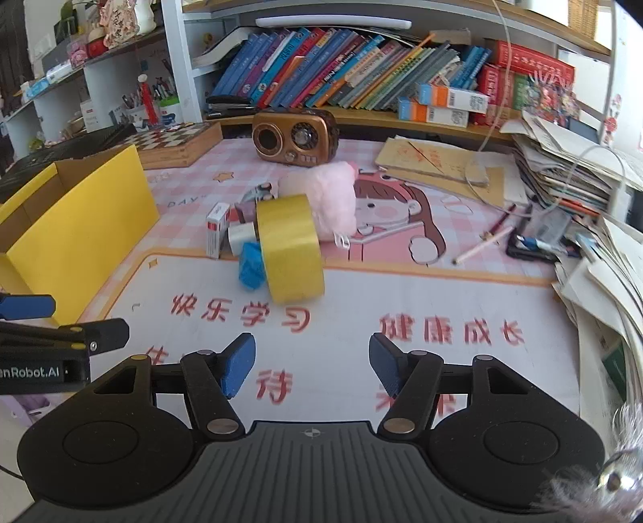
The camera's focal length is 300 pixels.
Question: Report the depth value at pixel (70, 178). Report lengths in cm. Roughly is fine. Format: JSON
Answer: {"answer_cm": 37}

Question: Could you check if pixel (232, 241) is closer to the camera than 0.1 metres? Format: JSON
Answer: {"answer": false}

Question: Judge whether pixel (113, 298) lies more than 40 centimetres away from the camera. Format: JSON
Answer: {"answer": false}

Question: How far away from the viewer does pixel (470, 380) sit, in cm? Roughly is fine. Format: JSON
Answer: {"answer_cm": 8}

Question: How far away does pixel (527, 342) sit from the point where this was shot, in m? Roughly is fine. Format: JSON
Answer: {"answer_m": 0.21}

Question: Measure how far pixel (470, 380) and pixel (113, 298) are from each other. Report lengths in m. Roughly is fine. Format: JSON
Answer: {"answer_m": 0.34}

